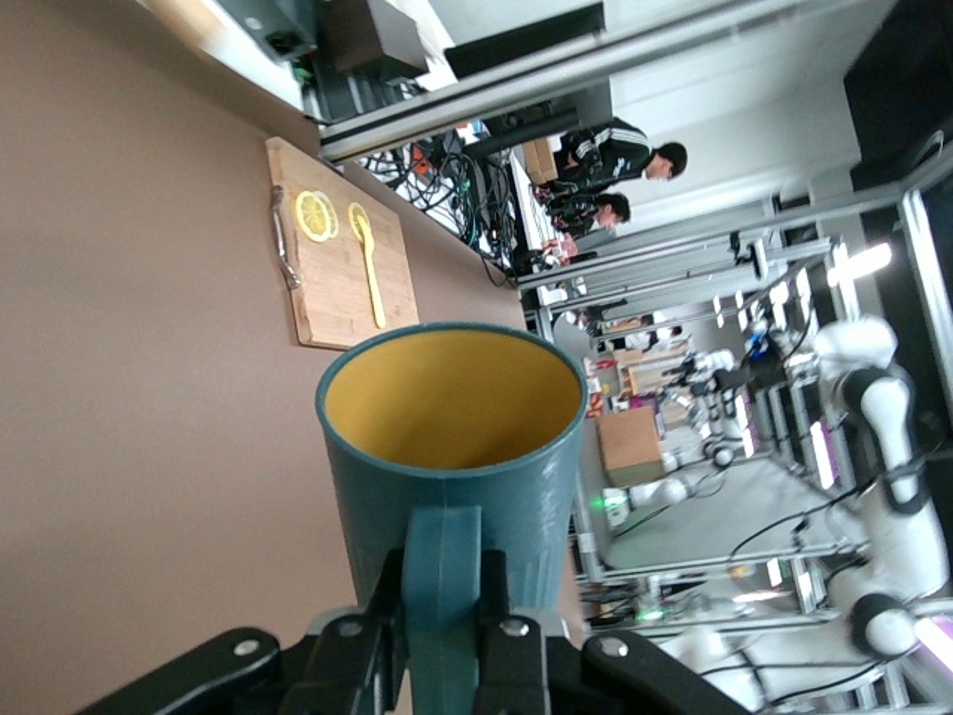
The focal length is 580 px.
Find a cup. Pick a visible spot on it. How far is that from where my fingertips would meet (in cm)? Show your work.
Where the fingertips would meet: pixel (444, 582), depth ≈ 16.4 cm
Cup: pixel (451, 420), depth ≈ 19.8 cm
Forward = object depth − fingertip depth = 19.8 − 16.4 = 3.4 cm
Right of the fingertips ≈ 0.0 cm
Down from the fingertips ≈ -4.3 cm
Distance = √(forward² + right² + down²) = √(3.4² + 0.0² + (-4.3)²) = 5.5 cm
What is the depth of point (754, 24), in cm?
62.2
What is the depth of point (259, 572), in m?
0.498
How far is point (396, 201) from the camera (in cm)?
101.2
